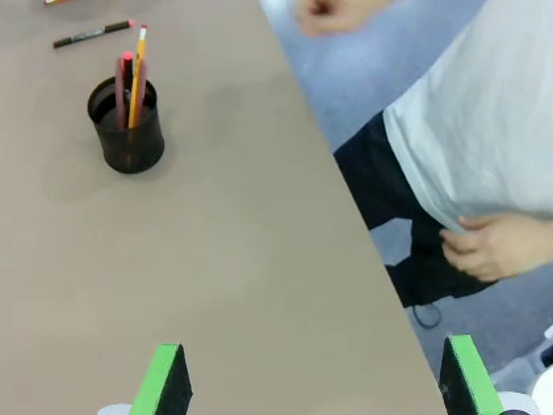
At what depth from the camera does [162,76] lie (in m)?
0.664

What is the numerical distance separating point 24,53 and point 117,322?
463 mm

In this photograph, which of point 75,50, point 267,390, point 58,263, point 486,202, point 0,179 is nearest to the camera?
point 267,390

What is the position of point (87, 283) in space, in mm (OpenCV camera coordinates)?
(-223, 87, 526)

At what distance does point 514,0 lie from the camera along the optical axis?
45.4 centimetres

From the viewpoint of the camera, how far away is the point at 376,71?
1.960 m

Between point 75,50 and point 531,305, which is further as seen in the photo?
point 531,305

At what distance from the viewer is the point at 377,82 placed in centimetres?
193.4

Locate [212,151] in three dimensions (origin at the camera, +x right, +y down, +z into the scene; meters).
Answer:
(-0.085, -0.073, 0.618)

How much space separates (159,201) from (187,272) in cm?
9.9

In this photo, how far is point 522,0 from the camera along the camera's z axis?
443mm

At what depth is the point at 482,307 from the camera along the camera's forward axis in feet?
5.073

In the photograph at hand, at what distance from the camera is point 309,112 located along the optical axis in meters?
0.663

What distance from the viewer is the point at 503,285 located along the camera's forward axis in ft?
5.213

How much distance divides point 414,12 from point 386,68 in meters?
0.473

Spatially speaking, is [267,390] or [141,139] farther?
[141,139]

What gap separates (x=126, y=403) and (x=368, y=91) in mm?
1680

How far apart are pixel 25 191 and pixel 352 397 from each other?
479mm

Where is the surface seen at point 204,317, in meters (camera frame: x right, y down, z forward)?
(-0.083, 0.123, 0.526)

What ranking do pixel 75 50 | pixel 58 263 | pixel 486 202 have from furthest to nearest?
pixel 75 50 > pixel 486 202 > pixel 58 263

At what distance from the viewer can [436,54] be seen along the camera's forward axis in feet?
6.762

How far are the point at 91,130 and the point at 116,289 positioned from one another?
0.227 m

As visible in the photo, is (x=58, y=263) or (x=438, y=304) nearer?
(x=58, y=263)
